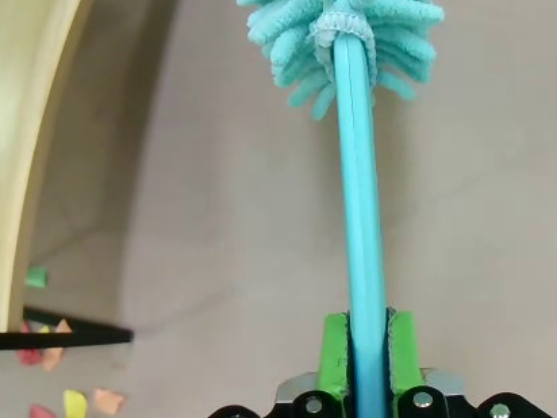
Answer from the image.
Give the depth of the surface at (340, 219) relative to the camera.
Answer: Approximately 39.6 centimetres.
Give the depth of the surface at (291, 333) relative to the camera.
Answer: Approximately 38.6 centimetres.
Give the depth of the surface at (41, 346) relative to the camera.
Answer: Approximately 28.5 centimetres.
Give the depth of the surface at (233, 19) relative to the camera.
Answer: Approximately 45.7 centimetres.
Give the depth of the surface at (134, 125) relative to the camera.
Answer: Approximately 45.4 centimetres.
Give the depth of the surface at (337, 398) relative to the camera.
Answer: Approximately 10.8 centimetres.
